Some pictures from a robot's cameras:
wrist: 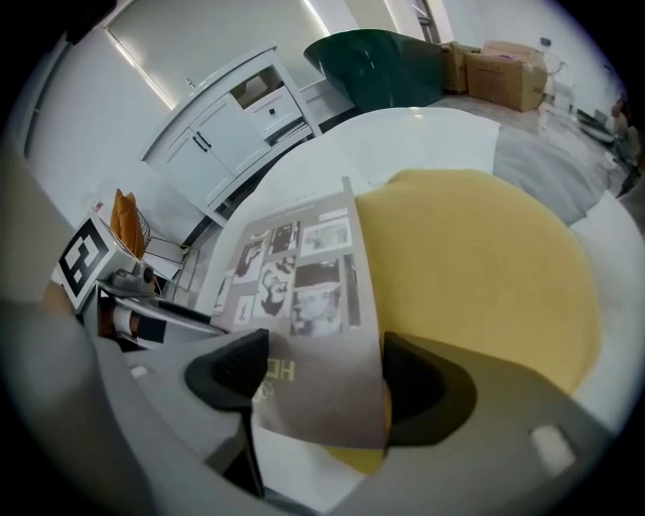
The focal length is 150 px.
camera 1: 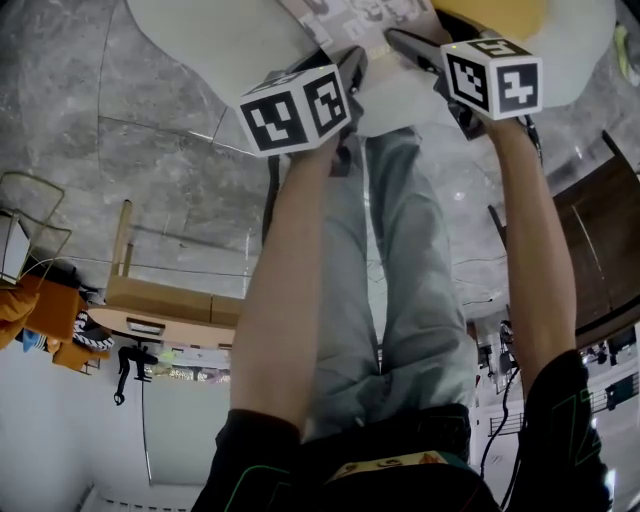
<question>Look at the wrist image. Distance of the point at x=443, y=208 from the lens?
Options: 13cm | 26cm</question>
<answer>13cm</answer>
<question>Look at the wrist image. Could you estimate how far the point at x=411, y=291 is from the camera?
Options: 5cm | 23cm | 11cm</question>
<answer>11cm</answer>
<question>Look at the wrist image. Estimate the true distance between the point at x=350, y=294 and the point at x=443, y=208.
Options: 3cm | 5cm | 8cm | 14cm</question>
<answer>14cm</answer>
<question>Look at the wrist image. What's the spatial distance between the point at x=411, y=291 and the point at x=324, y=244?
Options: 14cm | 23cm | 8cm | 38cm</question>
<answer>8cm</answer>
